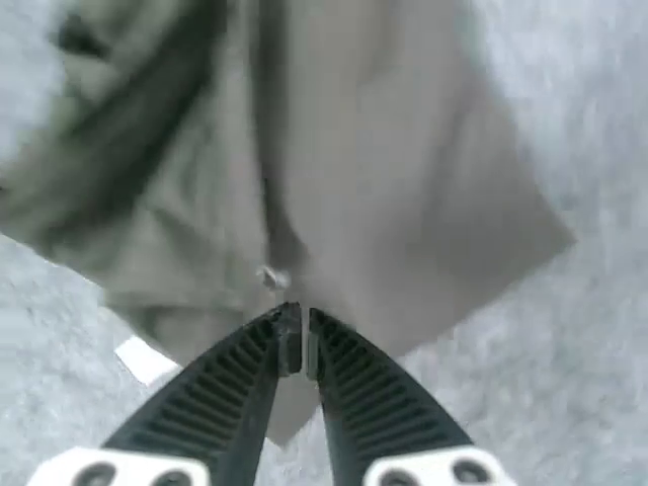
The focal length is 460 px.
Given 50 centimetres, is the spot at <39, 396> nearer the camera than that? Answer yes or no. Yes.
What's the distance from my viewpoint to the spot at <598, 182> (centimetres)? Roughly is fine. 19 centimetres.
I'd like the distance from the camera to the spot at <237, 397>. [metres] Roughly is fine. 0.09 metres.
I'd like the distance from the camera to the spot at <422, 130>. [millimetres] 178 millimetres.
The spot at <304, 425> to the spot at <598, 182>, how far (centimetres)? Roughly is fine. 17 centimetres.
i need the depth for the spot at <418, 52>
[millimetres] 169 millimetres.
